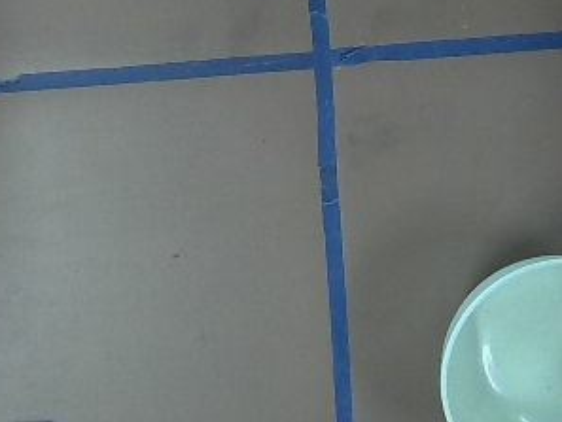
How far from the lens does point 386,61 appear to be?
1.640 feet

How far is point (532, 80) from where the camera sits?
0.50 m

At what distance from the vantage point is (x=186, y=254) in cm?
52.4

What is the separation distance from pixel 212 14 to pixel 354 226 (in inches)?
5.86

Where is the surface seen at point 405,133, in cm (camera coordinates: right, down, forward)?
(7.2, -4.5, 51.0)

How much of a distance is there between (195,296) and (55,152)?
0.12 m

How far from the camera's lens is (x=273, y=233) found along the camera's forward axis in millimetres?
522

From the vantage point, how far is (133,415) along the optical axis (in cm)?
54.6

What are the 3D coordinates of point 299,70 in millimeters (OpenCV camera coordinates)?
(11, -80, 500)

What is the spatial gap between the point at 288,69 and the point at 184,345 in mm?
177

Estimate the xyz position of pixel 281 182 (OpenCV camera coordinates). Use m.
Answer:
(0.000, -0.017, 0.515)

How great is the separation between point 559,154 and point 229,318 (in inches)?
8.49

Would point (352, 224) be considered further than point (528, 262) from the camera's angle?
Yes

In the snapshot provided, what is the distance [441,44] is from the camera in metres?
0.50

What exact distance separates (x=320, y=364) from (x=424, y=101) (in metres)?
0.17

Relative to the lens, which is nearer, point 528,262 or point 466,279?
point 528,262

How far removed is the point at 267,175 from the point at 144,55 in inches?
3.90

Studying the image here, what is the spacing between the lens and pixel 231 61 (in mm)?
499

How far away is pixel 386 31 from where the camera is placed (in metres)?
0.50

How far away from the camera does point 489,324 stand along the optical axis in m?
0.53
